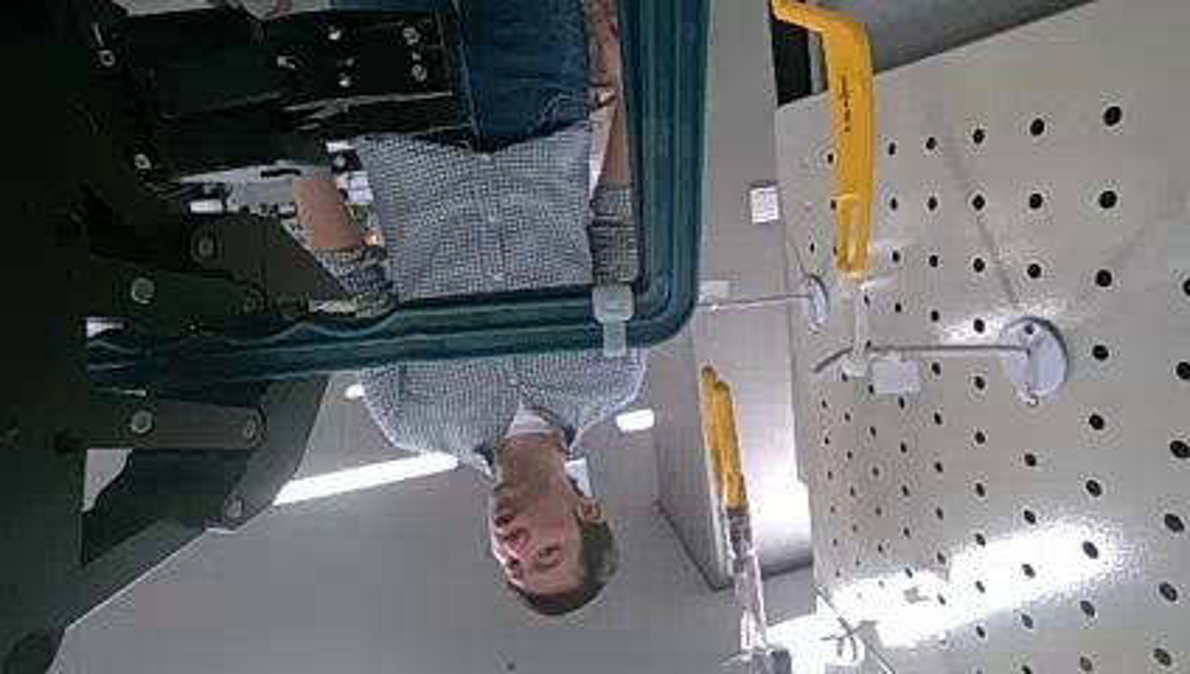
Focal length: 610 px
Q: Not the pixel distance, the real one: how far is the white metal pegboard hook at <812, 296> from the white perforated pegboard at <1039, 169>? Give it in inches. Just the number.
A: 7.5
